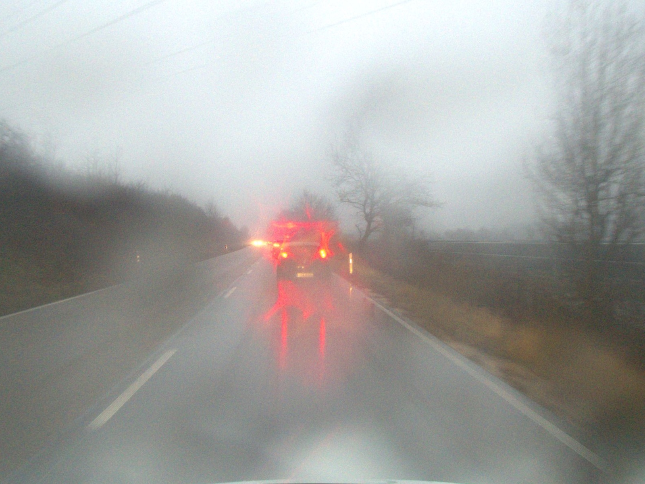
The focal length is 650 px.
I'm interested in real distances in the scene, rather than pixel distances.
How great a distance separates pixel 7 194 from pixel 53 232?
3.26 m

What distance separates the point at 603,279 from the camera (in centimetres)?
1528

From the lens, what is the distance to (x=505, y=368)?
320 inches

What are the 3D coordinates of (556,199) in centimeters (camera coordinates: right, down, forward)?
(576, -101, 1614)

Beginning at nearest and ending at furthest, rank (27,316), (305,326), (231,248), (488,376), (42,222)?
(488,376)
(27,316)
(305,326)
(42,222)
(231,248)

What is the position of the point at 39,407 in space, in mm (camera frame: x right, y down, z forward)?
(-2690, 1502, 6147)

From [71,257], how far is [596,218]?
2213 centimetres

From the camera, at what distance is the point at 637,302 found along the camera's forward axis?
14360 millimetres

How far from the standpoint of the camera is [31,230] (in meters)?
26.2

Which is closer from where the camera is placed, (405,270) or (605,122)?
(605,122)

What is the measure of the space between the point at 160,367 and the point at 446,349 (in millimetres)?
4092

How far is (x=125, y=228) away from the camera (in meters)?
41.6

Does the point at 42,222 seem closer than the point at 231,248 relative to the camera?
Yes

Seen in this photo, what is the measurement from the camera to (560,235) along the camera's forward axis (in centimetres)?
1630

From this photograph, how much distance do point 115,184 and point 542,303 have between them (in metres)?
27.3

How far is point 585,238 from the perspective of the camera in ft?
50.1

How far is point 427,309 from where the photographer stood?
14134 millimetres

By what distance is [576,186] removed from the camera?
15.7m

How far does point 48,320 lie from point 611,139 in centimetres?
1228

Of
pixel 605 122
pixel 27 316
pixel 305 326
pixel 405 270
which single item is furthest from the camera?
pixel 405 270

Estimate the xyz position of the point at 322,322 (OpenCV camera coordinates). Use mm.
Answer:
(1, 2190, 18669)

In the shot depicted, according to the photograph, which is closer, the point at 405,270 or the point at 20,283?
the point at 20,283

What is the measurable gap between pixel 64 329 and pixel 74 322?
3.90 feet
